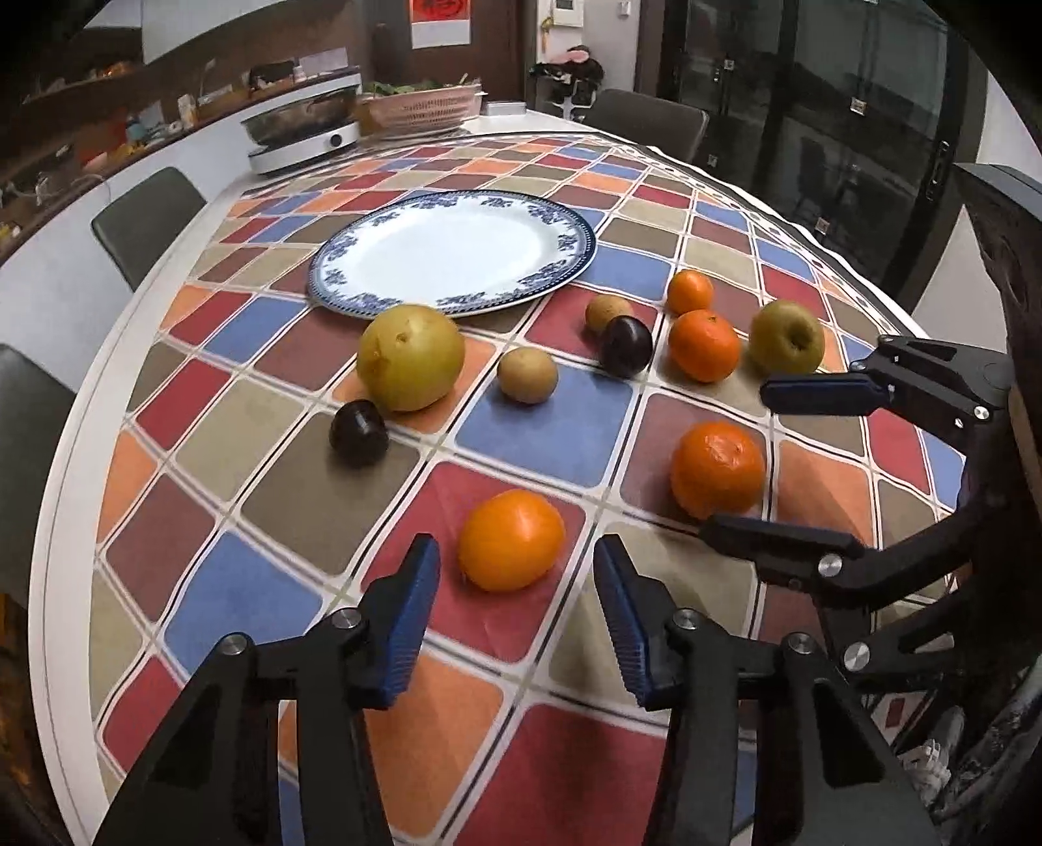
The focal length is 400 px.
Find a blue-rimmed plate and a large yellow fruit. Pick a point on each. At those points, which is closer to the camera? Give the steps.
Blue-rimmed plate: pixel (461, 254), depth ≈ 26.8 cm
Large yellow fruit: pixel (410, 351), depth ≈ 15.0 cm
Comparison: 15.0 < 26.8
Answer: large yellow fruit
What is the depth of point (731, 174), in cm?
122.5
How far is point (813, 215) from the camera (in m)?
0.931
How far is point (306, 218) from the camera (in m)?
0.355
